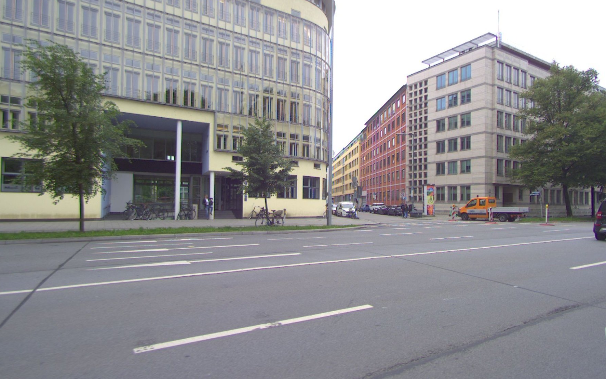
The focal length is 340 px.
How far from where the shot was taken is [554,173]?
118 ft

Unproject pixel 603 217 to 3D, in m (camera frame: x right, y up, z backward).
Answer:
(11.14, -0.99, -12.72)

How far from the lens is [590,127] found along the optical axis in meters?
35.0

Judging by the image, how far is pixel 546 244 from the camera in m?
11.2

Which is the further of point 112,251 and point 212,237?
point 212,237

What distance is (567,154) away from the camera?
1374 inches

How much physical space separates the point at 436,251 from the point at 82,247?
31.1 feet

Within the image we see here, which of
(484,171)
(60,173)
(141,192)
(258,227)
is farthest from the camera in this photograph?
(484,171)

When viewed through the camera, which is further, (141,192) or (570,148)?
(570,148)

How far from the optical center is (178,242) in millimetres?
10527

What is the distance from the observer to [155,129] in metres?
27.7

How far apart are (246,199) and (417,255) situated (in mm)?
19493

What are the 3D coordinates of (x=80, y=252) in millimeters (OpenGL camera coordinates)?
(-5250, -1428, -7800)

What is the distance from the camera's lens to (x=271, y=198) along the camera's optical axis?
27.6m

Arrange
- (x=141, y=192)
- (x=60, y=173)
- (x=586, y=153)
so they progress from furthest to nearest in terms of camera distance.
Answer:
(x=586, y=153), (x=141, y=192), (x=60, y=173)

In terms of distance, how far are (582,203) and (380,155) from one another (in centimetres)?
3466

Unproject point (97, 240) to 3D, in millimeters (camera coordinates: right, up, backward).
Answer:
(-6538, -1574, -10535)

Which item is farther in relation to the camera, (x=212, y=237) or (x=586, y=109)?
(x=586, y=109)

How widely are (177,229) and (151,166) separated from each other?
1488 centimetres

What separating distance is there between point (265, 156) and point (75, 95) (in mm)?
8389

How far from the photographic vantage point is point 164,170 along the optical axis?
91.9 ft

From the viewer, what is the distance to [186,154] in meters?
30.9

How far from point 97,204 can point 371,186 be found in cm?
6092
